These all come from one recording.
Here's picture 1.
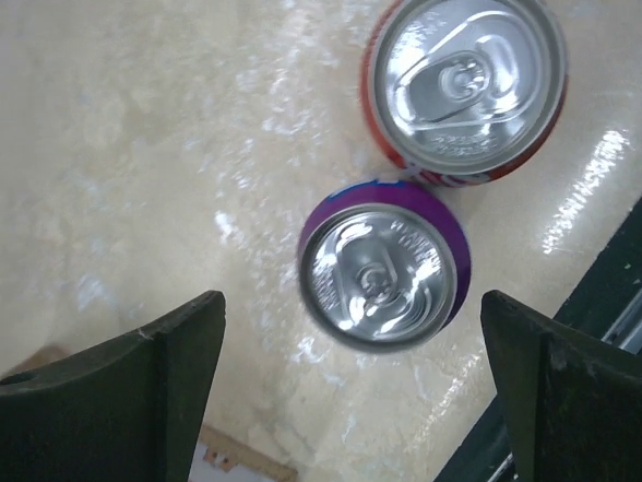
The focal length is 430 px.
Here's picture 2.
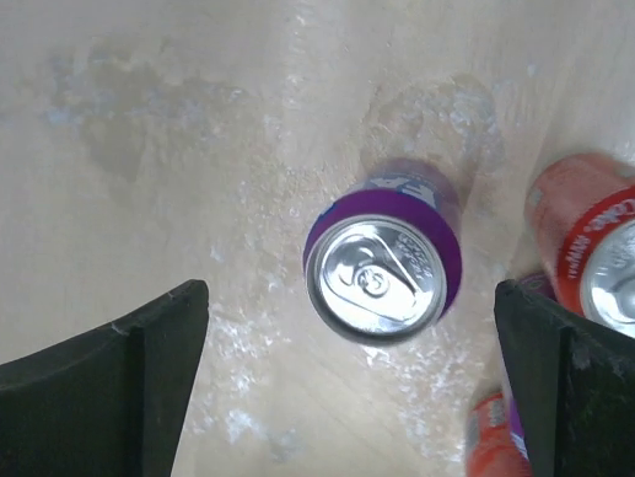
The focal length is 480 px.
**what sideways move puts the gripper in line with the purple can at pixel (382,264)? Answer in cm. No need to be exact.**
right: 1 cm

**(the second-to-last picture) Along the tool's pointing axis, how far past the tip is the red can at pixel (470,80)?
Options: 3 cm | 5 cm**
3 cm

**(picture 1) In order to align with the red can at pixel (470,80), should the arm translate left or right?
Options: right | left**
right

